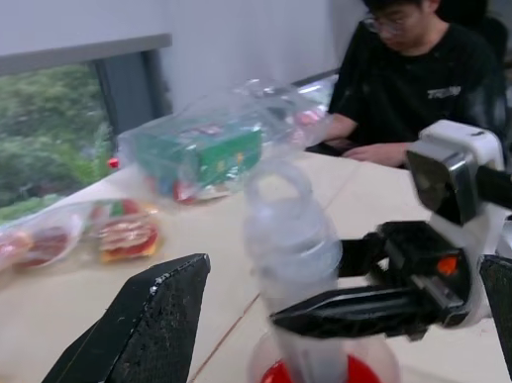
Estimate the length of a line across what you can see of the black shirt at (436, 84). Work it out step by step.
Physical span ≈ 44.7 cm
Endpoints: (339, 84), (504, 84)
Span in pixels = 504 − 339 = 165 px
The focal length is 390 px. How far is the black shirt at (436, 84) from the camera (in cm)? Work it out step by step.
Distance from the camera = focal length × physical span ÷ span in pixels = 390 × 44.7 ÷ 165 = 105.7 cm
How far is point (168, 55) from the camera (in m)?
0.94
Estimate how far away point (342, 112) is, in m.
1.15
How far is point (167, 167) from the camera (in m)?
0.56
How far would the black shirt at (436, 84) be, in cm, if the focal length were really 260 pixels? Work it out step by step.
Distance from the camera = focal length × physical span ÷ span in pixels = 260 × 44.7 ÷ 165 = 70.4 cm
